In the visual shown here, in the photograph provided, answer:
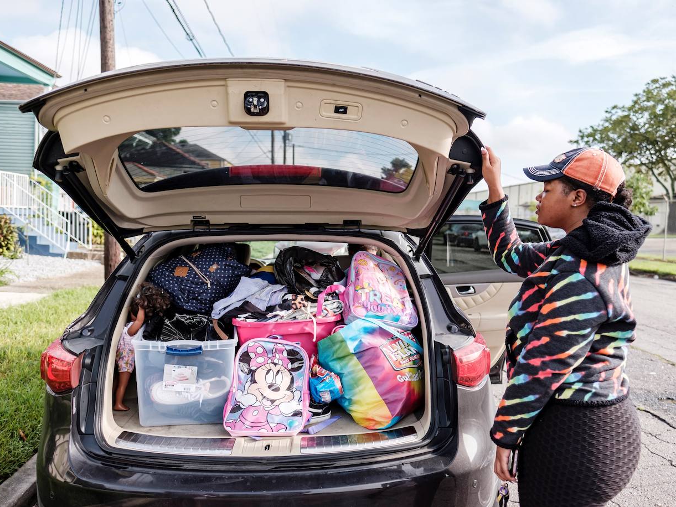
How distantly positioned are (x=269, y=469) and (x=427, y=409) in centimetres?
71

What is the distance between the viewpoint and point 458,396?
2.04m

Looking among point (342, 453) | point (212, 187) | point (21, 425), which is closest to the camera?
point (342, 453)

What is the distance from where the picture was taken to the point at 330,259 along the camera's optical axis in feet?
10.9

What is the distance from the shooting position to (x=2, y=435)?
9.96 feet

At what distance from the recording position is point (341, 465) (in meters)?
1.83

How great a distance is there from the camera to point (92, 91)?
5.58ft

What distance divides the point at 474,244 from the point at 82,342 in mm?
3221

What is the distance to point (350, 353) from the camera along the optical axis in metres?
2.28

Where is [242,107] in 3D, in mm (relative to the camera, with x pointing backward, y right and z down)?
(-1711, -321, -492)

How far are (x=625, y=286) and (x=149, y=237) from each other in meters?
2.37

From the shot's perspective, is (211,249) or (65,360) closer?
(65,360)

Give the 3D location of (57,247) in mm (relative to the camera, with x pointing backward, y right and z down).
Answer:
(-12222, -6748, -154)

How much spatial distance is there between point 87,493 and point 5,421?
1.91 metres

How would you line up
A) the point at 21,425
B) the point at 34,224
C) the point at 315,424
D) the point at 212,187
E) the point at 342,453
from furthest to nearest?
the point at 34,224
the point at 21,425
the point at 212,187
the point at 315,424
the point at 342,453

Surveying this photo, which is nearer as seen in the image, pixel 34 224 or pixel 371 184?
pixel 371 184

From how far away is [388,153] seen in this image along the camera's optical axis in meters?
2.31

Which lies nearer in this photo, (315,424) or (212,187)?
(315,424)

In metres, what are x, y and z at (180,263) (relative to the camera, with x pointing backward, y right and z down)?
(-3.05, -0.94, 0.06)

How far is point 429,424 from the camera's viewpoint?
204cm

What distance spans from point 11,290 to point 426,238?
7.68 m

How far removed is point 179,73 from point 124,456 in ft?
4.51

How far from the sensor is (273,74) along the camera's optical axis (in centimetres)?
167
